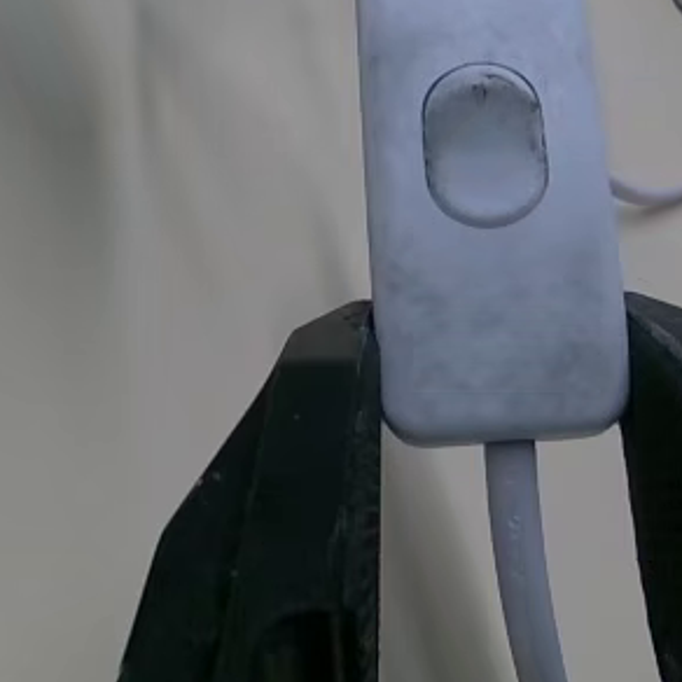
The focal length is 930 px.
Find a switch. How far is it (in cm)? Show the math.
Pixel: (489, 181)
Edge pixels: (477, 65), (492, 228)
Apparent size = √((492 − 477)² + (228 − 65)²) = 164 px
True size ≈ 1.6 cm
Depth = focal length × true size / apparent size = 930 × 1.6 / 164 = 9.1 cm
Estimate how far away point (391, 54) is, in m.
0.092
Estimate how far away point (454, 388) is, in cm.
8.5
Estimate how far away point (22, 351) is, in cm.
16.0
